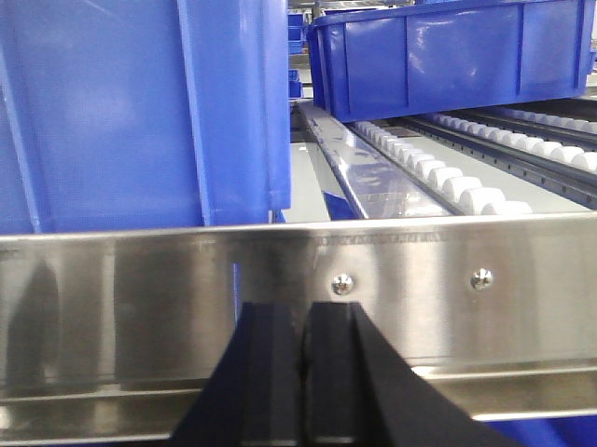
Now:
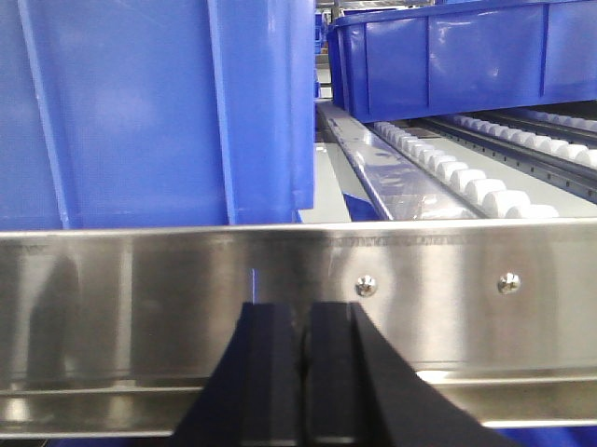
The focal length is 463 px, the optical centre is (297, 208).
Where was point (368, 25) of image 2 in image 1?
[348, 25]
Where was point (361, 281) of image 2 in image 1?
[338, 280]
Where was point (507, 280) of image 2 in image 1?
[481, 276]
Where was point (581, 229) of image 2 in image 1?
[551, 225]
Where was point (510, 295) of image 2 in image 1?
[484, 291]
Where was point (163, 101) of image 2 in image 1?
[135, 102]
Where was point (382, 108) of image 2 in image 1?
[363, 108]
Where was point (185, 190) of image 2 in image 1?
[159, 191]
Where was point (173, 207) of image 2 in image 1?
[147, 208]
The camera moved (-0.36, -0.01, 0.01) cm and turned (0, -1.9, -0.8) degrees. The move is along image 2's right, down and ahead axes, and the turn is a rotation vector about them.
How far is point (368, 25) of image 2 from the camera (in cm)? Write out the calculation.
Same point in image 1: (348, 25)
Lens distortion: small
Without the rotation = (348, 25) rotated by (0, 1.9, 0.8) degrees = (366, 25)
Parallax in x = 366 − 368 = -2 px, too small to triangulate
Depth by eye ≈ 73.1 cm
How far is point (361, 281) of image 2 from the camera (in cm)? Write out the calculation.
Same point in image 1: (338, 280)
Lens distortion: small
Without the rotation = (338, 280) rotated by (0, 1.9, 0.8) degrees = (353, 281)
Parallax in x = 353 − 361 = -8 px, too small to triangulate
Depth by eye ≈ 19.1 cm
